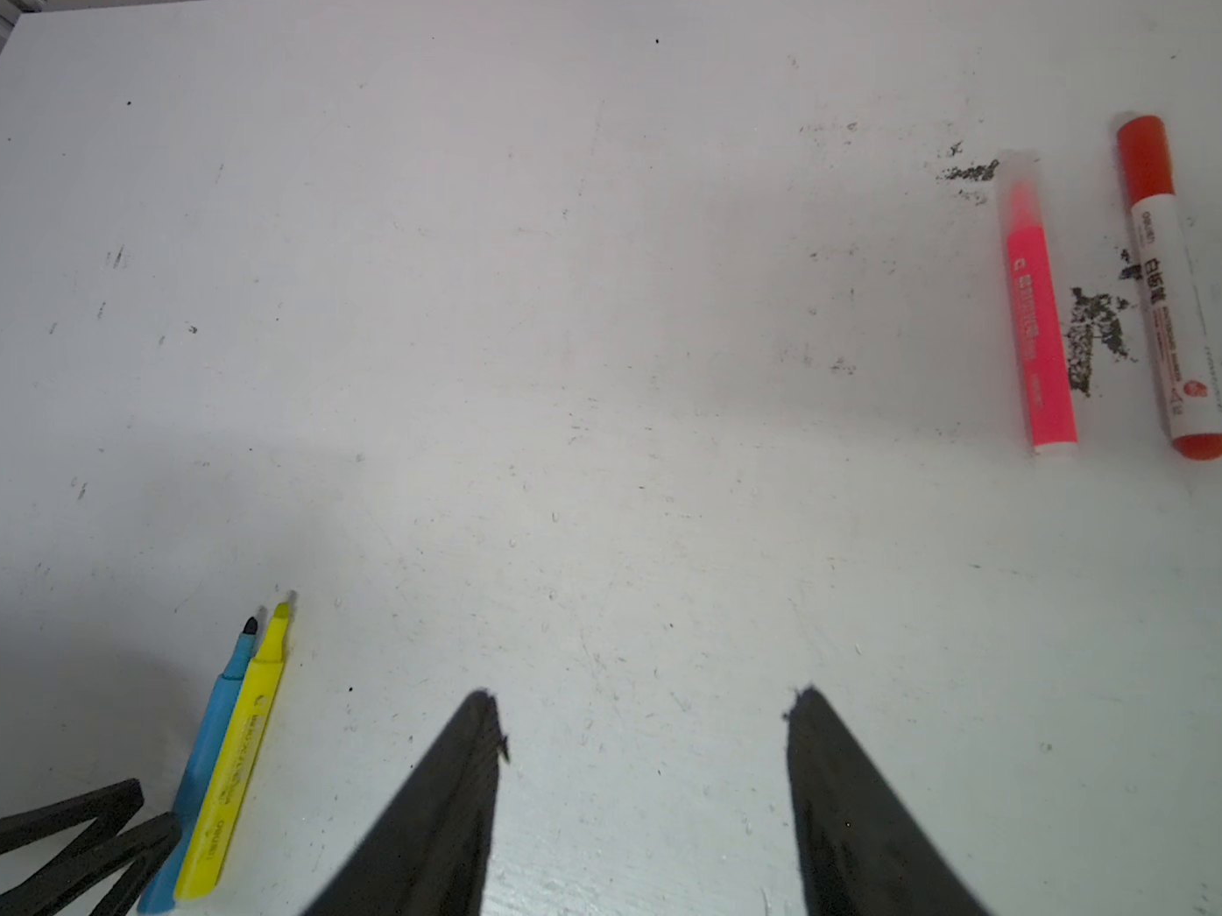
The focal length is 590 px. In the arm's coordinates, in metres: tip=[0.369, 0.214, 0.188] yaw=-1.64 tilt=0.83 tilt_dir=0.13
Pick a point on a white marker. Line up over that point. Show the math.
White marker: at (1174, 301)
Spot straight below the gripper: (722, 645)
Offset right in the image ≈ 0.193 m
Offset up in the image ≈ 0.125 m
Image right, in the arm's axes = (cos(yaw), sin(yaw)) = (cos(-1.64), sin(-1.64)) = (-0.069, -0.998)
Image up, in the arm's axes = (-sin(yaw), cos(yaw)) = (0.998, -0.069)
Move = offset right · image right + offset up · image up = 0.193 · (-0.069, -0.998) + 0.125 · (0.998, -0.069) = (0.111, -0.201) m
Goal = tip + move = (0.369, 0.214) + (0.111, -0.201) = (0.480, 0.013) m
Length of the move = √(0.111² + (-0.201)²) = 0.230 m
Lined up before the move (within 0.02 m)? 0.230 ≥ 0.02, so no
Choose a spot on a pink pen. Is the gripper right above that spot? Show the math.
Pink pen: at (1038, 321)
Spot straight below the gripper: (722, 645)
Offset right in the image ≈ 0.142 m
Offset up in the image ≈ 0.122 m
Image right, in the arm's axes = (cos(yaw), sin(yaw)) = (cos(-1.64), sin(-1.64)) = (-0.069, -0.998)
Image up, in the arm's axes = (-sin(yaw), cos(yaw)) = (0.998, -0.069)
Move = offset right · image right + offset up · image up = 0.142 · (-0.069, -0.998) + 0.122 · (0.998, -0.069) = (0.112, -0.150) m
Goal = tip + move = (0.369, 0.214) + (0.112, -0.150) = (0.481, 0.064) m
Length of the move = √(0.112² + (-0.150)²) = 0.187 m
Lined up (within 0.02 m)? 0.187 ≥ 0.02, so no
